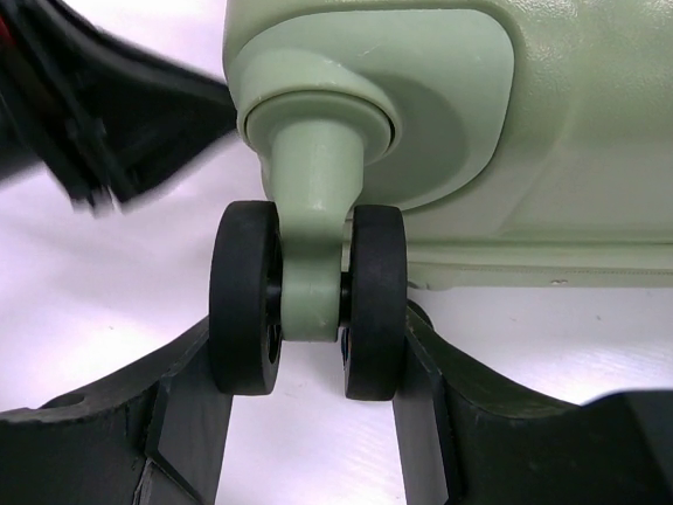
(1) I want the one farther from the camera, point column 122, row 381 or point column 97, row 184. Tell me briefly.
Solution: Point column 97, row 184 is further away.
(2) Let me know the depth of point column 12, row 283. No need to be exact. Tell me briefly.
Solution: The camera is 36 centimetres from point column 12, row 283.
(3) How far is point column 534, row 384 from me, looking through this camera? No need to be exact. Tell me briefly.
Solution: Looks like 31 centimetres.
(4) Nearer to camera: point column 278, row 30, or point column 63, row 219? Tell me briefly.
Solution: Going with point column 278, row 30.
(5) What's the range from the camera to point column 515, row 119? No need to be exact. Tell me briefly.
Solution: Its depth is about 13 centimetres.
